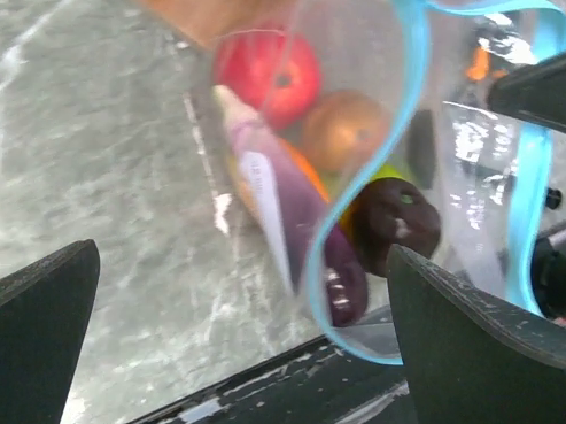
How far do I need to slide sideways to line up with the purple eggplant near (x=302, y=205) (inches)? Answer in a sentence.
I need to move sideways to line up with the purple eggplant near (x=302, y=205), and the move is 1.1 in to the right.

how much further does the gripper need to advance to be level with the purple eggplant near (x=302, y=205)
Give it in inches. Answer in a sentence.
The forward offset of the purple eggplant near (x=302, y=205) from the gripper's fingertips along the gripper's pointing direction is 4.0 in.

